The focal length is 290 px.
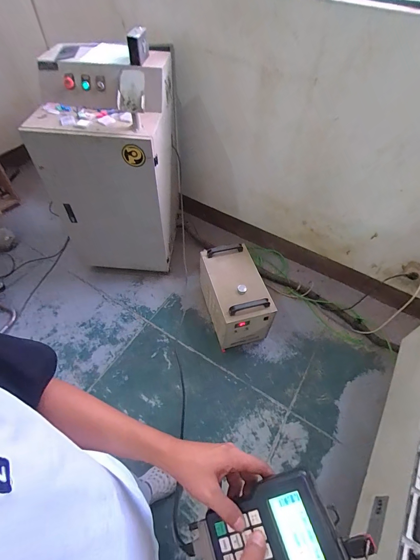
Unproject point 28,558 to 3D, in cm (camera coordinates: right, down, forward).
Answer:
(-13.6, 20.9, 21.8)

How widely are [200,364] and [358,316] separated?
0.971 metres

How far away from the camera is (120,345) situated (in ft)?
5.403

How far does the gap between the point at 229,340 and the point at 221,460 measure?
120.8 centimetres

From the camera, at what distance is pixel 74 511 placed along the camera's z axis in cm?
27.4

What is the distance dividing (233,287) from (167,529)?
106.2cm

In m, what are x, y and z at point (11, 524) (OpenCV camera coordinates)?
(-0.145, 0.179, 0.213)

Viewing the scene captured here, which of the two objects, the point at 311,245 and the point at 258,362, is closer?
the point at 258,362

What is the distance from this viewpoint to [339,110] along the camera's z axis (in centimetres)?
134.7

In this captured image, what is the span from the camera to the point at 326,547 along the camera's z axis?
31.6 centimetres

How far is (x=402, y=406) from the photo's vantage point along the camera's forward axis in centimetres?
93.2

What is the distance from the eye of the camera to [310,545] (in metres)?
0.321

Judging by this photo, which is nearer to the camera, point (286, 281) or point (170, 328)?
point (170, 328)

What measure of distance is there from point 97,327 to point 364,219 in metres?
1.639

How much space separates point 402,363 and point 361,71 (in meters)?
1.168

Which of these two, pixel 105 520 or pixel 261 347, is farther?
pixel 261 347

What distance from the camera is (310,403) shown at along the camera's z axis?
58.18 inches

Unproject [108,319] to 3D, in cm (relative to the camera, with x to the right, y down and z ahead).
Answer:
(-61.1, 24.0, 175.2)

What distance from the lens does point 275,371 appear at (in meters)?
1.572

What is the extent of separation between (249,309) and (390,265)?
2.929ft

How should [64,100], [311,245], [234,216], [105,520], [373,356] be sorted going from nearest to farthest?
[105,520] < [64,100] < [373,356] < [311,245] < [234,216]

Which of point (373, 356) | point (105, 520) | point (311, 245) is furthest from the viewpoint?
point (311, 245)

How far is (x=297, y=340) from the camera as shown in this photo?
169.0 cm
